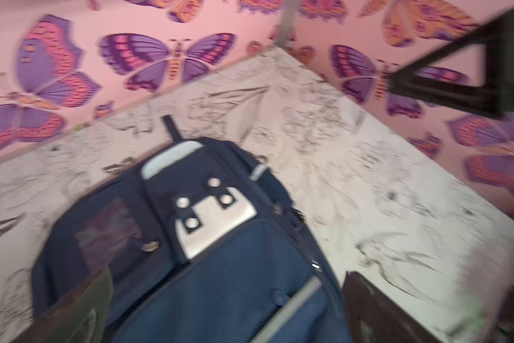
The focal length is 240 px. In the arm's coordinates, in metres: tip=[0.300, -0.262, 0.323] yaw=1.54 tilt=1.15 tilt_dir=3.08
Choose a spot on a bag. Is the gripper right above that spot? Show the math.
Bag: pixel (211, 290)
Spot straight below the gripper: (209, 332)
Gap right in the picture ≈ 0.002 m
Gap up in the picture ≈ 0.037 m
Picture right, in the arm's axes = (cos(yaw), sin(yaw)) = (cos(1.54), sin(1.54)) = (0.031, 1.000)
Picture up, in the arm's axes = (-sin(yaw), cos(yaw)) = (-1.000, 0.031)
Move = gap right × picture right + gap up × picture up = 0.002 × (0.031, 1.000) + 0.037 × (-1.000, 0.031) = (-0.037, 0.003) m
Target = tip + move = (0.300, -0.262) + (-0.037, 0.003) = (0.263, -0.259) m
Length of the move = √((-0.037)² + 0.003²) = 0.037 m
Lined up (within 0.02 m)? 0.037 ≥ 0.02, so no
